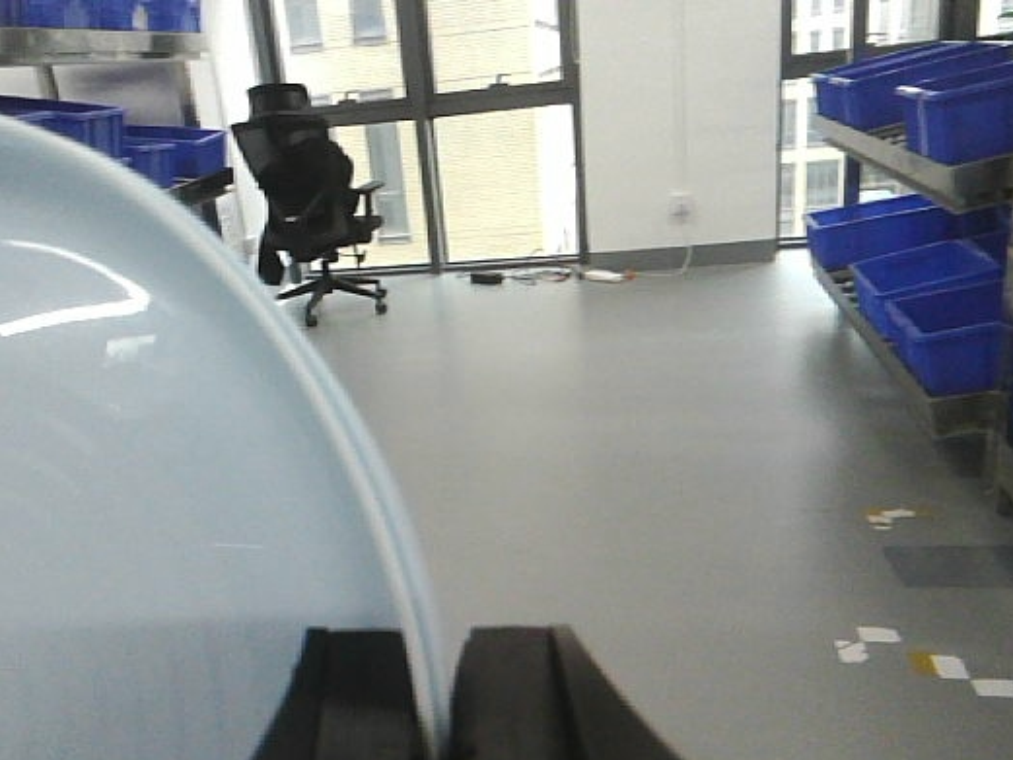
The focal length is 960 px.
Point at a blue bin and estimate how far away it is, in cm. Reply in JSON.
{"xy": [949, 263], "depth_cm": 295.2}
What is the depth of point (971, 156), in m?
2.152
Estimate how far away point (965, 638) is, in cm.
176.9
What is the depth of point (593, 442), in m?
2.824
